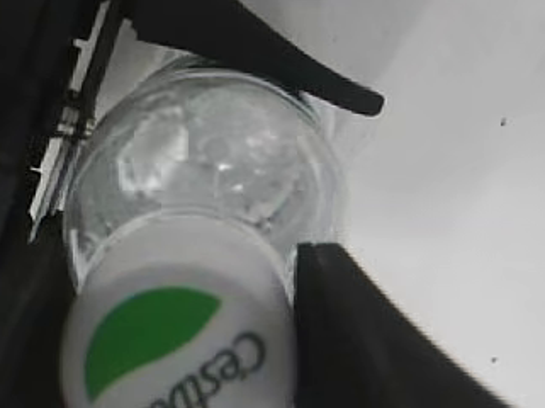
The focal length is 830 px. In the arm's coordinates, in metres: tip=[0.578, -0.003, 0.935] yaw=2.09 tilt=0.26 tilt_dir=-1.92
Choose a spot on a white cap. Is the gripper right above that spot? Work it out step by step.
White cap: pixel (174, 368)
Where the gripper would land: (184, 307)
Gap right in the image ≈ 0.001 m
Gap up in the image ≈ 0.000 m
Image right, in the arm's axes = (cos(yaw), sin(yaw)) = (cos(2.09), sin(2.09)) = (-0.496, 0.868)
Image up, in the arm's axes = (-sin(yaw), cos(yaw)) = (-0.868, -0.496)
Move = gap right * image right + gap up * image up = 0.001 * (-0.496, 0.868) + 0.000 * (-0.868, -0.496) = (0.000, 0.001) m
Target = tip + move = (0.578, -0.003) + (0.000, 0.001) = (0.578, -0.002) m
Distance to move = sqrt(0.000^2 + 0.001^2) = 0.001 m
Lined up (within 0.02 m)? 0.001 < 0.02, so yes
